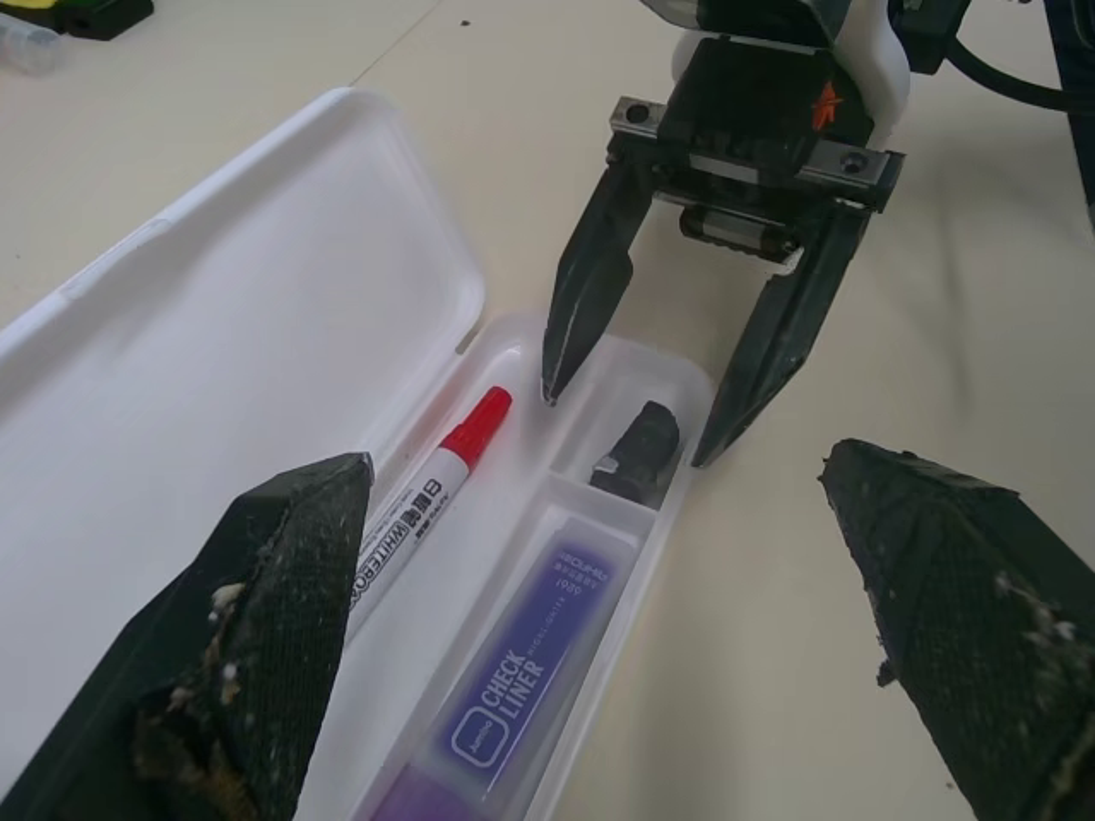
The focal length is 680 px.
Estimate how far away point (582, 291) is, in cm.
19.0
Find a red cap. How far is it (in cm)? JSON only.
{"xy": [473, 435], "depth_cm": 21.8}
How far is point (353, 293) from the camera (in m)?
0.213
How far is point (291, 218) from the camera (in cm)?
19.3
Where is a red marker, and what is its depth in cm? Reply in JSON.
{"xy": [389, 543], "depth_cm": 19.4}
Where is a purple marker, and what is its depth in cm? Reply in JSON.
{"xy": [476, 765], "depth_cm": 15.7}
